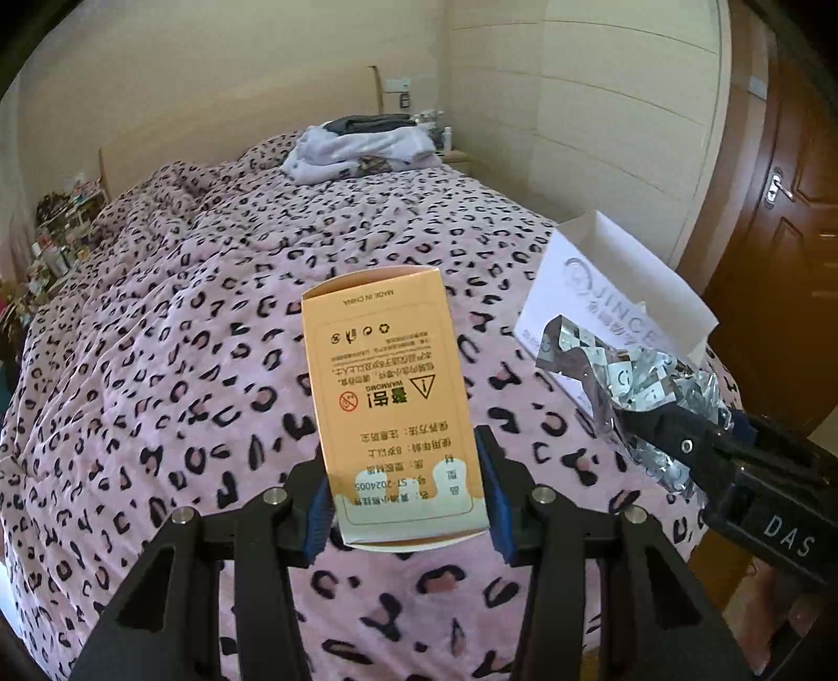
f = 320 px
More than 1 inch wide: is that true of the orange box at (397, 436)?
Yes.
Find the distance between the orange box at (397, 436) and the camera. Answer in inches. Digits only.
3.4
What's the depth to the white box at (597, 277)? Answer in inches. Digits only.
10.2
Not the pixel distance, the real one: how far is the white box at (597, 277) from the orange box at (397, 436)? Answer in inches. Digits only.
10.5
